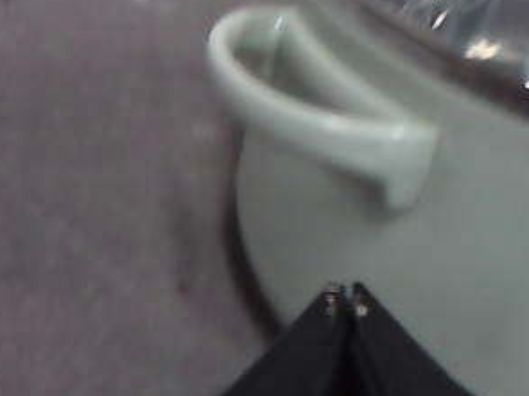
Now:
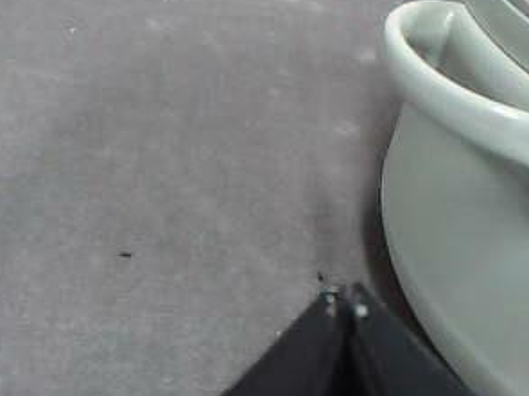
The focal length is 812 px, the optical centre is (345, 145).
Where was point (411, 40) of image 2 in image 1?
[239, 51]
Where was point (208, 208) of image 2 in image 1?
[58, 229]
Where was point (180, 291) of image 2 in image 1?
[30, 319]
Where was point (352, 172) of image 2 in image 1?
[210, 177]
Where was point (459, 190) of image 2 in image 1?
[305, 193]
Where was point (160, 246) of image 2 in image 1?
[7, 274]
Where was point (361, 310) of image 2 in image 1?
on the gripper
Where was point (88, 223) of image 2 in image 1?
out of view
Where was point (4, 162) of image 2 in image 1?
out of view
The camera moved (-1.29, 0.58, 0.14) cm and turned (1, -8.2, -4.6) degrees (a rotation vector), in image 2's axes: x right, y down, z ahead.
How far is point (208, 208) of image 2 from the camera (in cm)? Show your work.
In image 1: (58, 229)
Lens distortion: small
Corrected for the turn = (58, 229) rotated by (-1, 8.2, 4.6) degrees = (177, 222)
Shift in x = 177 - 208 = -31 px
Pixels from centre = 177 - 345 = -168 px
Depth = (focal length * move right - pixels from centre * move ahead) / shift = (812 * (-1.29) - (-168) * 0.14) / (-31) = (-1047.48 - (-23.52)) / (-31) = -1023.96 / (-31) = 33.0 cm
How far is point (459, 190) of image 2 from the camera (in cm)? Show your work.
In image 1: (305, 193)
Lens distortion: small
Corrected for the turn = (305, 193) rotated by (-1, 8.2, 4.6) degrees = (417, 209)
Shift in x = 417 - 459 = -42 px
Pixels from centre = 417 - 345 = 72 px
Depth = (focal length * move right - pixels from centre * move ahead) / shift = (812 * (-1.29) - 72 * 0.14) / (-42) = (-1047.48 - 10.08) / (-42) = -1057.56 / (-42) = 25.2 cm
